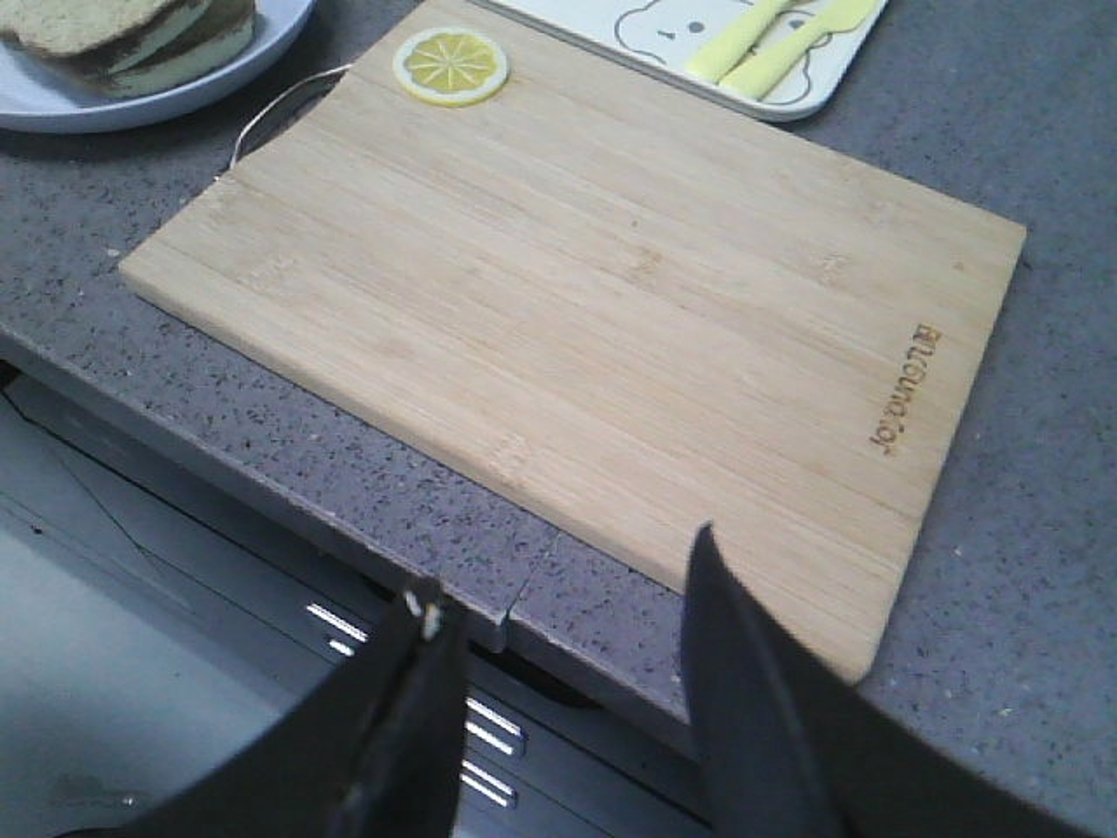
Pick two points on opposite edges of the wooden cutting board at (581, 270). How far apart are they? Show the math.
Real size ≈ 32.2 cm
Endpoints: (298, 124), (943, 457)
Size in the image = √((943 - 298)² + (457 - 124)²) = 726 px
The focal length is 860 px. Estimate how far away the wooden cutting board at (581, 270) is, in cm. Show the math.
Depth = focal length × real size / size in the image = 860 × 32.2 / 726 = 38.1 cm
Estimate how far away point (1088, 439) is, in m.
0.36
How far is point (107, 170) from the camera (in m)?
0.41
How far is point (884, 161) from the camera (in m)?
0.45
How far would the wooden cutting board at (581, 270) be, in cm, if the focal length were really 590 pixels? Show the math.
Depth = focal length × real size / size in the image = 590 × 32.2 / 726 = 26.2 cm
